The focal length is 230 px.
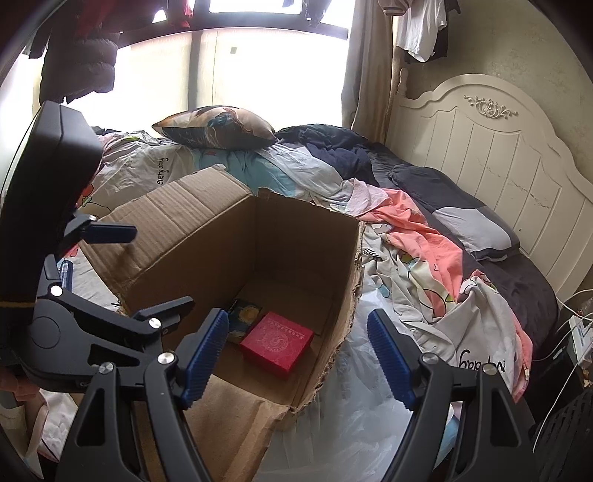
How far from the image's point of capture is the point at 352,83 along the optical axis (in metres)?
1.060

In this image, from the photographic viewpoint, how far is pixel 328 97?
3.920 ft

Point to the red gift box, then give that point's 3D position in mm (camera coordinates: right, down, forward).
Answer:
(276, 341), at (-25, 108, 265)

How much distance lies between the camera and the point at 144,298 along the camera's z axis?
0.171m

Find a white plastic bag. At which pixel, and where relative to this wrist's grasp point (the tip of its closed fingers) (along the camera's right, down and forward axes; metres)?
(351, 408), offset (0.066, 0.152, 0.096)

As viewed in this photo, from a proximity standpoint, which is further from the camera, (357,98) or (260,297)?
(357,98)

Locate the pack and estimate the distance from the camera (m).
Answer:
[244, 315], 0.303 m

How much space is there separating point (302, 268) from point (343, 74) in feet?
4.541

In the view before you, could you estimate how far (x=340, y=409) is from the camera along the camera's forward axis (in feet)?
0.737

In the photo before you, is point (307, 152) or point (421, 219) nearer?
point (421, 219)

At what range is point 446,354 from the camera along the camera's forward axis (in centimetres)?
28.4

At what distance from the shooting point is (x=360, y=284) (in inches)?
7.37

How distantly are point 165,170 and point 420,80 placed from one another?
1483mm

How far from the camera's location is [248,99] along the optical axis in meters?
1.153

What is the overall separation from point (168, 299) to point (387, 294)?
1.158 ft

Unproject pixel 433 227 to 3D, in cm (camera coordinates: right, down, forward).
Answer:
(42.3, -8.1, 61.4)

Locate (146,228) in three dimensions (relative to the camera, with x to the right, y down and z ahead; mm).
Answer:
(-150, -25, 190)

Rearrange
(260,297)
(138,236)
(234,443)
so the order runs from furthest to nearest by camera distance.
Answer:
(260,297), (138,236), (234,443)

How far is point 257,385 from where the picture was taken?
0.244m

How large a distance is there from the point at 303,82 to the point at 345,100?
11.30 inches
